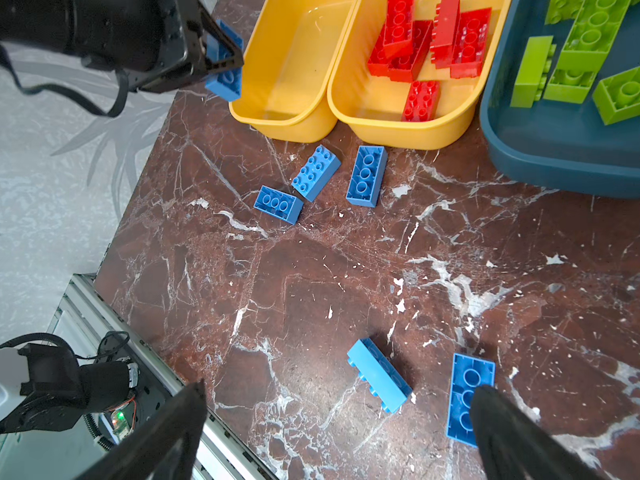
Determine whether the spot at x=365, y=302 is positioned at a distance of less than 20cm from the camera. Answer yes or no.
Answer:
no
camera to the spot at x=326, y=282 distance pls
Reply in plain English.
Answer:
The photo places the spot at x=326, y=282 at a depth of 33.1cm.
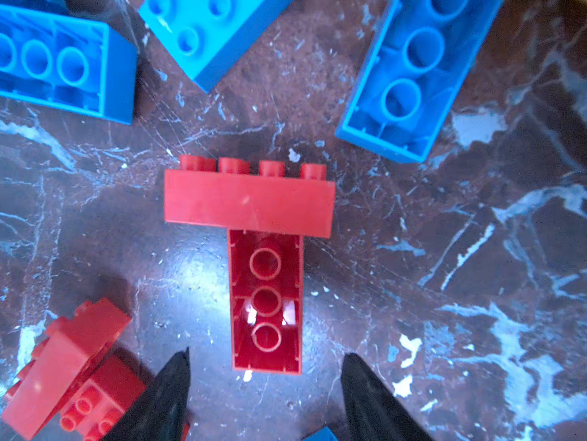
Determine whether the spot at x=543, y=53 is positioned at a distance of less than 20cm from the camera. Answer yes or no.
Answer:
yes
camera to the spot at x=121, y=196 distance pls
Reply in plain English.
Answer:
The photo places the spot at x=121, y=196 at a depth of 12.0cm.
